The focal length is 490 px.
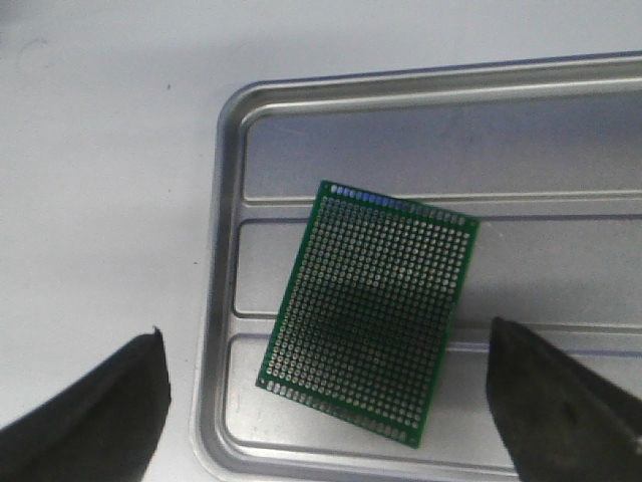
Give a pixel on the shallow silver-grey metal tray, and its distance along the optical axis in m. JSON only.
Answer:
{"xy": [226, 301], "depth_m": 0.191}

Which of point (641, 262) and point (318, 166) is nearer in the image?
point (641, 262)

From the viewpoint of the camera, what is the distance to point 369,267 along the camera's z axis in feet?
0.598

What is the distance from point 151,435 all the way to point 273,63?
0.520 feet

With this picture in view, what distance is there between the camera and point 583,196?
0.173m

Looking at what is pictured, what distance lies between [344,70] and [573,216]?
0.104 meters

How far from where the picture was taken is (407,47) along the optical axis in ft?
0.662

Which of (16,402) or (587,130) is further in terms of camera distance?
(16,402)

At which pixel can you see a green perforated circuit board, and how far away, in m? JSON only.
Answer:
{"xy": [369, 310], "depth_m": 0.179}

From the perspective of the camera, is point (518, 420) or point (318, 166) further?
point (318, 166)

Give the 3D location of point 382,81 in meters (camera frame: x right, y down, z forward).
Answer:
(0.025, -0.057, 0.192)

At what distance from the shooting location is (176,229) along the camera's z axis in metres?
0.207

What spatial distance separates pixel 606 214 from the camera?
17.0 centimetres

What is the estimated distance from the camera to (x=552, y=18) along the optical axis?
0.191 metres

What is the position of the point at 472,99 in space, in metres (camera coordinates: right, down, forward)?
(0.059, -0.049, 0.189)

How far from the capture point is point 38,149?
23.0 cm

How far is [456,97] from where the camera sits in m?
0.190

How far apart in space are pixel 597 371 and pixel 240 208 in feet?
0.453

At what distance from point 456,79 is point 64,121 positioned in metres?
0.175
